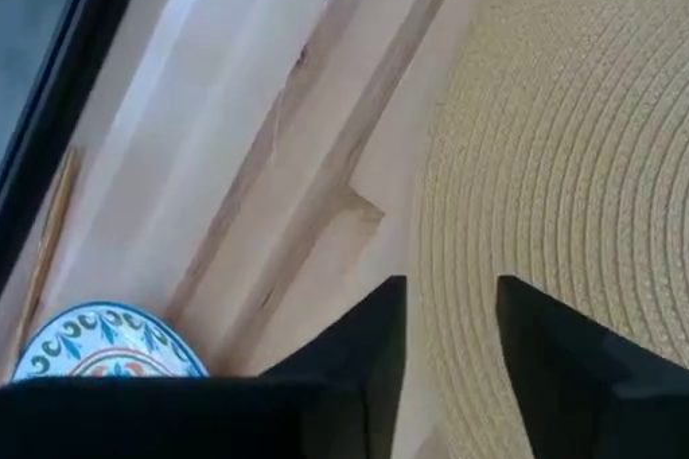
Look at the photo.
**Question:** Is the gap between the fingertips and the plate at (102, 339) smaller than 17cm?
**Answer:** No

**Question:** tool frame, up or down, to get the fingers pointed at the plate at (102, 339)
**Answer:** Down

